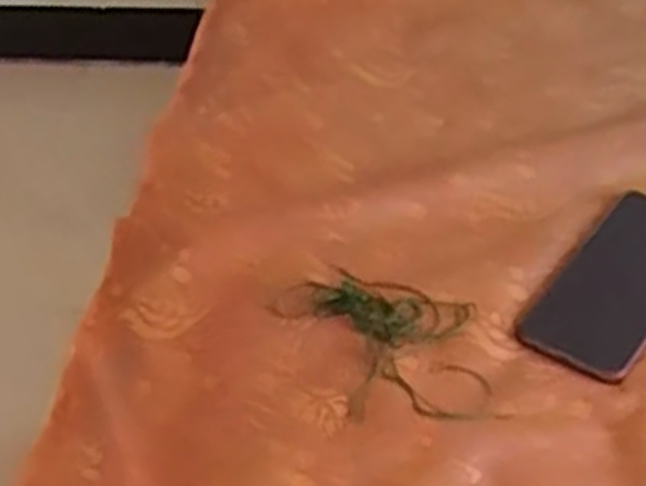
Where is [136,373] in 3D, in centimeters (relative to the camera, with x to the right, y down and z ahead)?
(-12.7, 8.8, 69.7)

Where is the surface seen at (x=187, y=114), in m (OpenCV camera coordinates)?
(-0.112, -0.106, 0.862)

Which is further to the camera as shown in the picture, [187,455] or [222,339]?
[222,339]

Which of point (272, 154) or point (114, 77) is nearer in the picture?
point (272, 154)

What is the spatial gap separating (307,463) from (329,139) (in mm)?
292

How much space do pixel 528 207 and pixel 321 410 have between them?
0.228 meters

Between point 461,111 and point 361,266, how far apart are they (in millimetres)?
172

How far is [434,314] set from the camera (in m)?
0.687

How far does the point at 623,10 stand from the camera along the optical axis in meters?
0.907

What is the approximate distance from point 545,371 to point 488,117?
244 millimetres

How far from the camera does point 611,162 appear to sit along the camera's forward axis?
77.2 centimetres

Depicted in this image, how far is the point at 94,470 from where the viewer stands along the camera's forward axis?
25.14 inches

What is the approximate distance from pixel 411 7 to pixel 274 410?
41.6 centimetres

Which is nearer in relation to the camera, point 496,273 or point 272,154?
point 496,273

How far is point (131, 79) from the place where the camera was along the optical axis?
1.916 m

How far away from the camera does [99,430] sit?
2.178 feet

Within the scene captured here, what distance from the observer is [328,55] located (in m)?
0.869

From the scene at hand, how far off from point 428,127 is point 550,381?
9.95 inches

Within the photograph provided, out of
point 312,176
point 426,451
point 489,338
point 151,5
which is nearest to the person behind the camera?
point 426,451

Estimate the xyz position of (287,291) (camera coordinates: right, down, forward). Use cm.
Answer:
(-2.4, 3.4, 72.0)

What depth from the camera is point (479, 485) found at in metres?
0.594

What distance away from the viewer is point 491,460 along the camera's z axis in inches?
23.87

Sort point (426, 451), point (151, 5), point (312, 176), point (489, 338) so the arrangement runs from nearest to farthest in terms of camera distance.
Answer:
point (426, 451)
point (489, 338)
point (312, 176)
point (151, 5)
